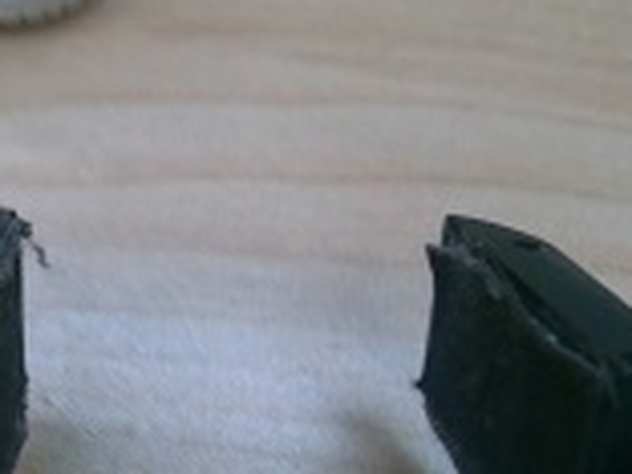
Q1. How far is the spot at (536, 143) from me, looking through this camera?
1. 36.9 cm
2. 23.5 cm
3. 57.7 cm
4. 15.0 cm
A1. 4

Q2. Judge whether the spot at (172, 91) lies more than 33 cm away from the camera.
1. No
2. Yes
A2. 1

Q3. Compute the depth of the spot at (455, 224) in camera coordinates.
1. 6.5 cm
2. 10.2 cm
A3. 2

Q4. Guess how far the spot at (249, 91) is from the lens.
1. 9.6 cm
2. 6.3 cm
3. 14.7 cm
4. 22.4 cm
A4. 3

Q5. Pick the nearer of the spot at (338, 273) and the spot at (196, 22).
1. the spot at (338, 273)
2. the spot at (196, 22)
A5. 1

